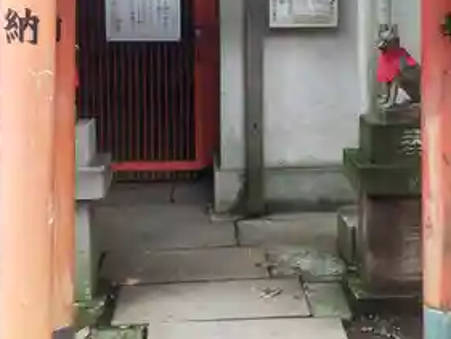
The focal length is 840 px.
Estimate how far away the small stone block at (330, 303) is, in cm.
582.0
